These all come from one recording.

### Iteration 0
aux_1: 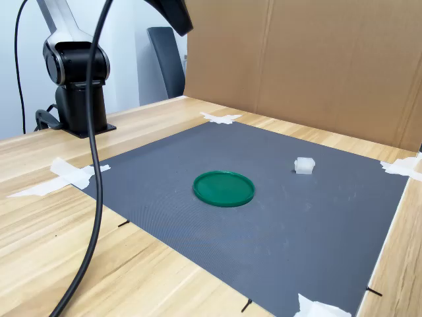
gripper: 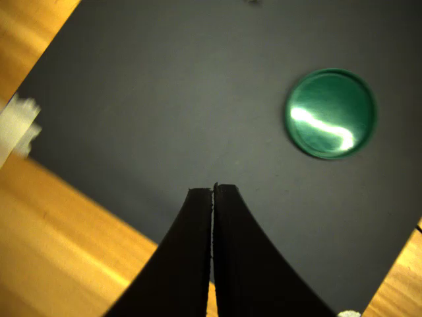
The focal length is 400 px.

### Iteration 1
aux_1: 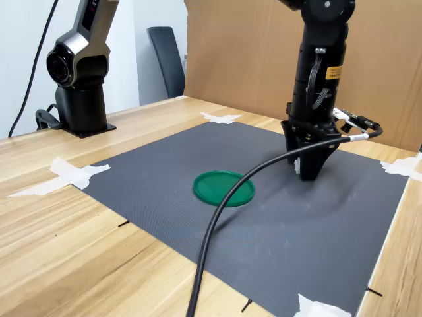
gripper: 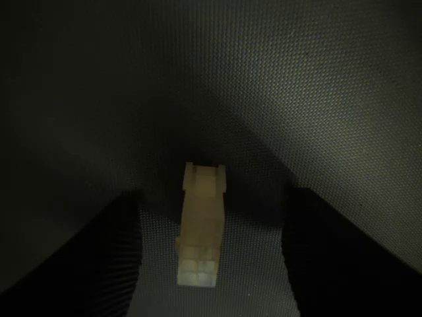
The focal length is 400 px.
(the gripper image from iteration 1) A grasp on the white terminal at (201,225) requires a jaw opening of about 1.1 cm.
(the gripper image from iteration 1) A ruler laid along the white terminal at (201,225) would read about 3.5 cm.
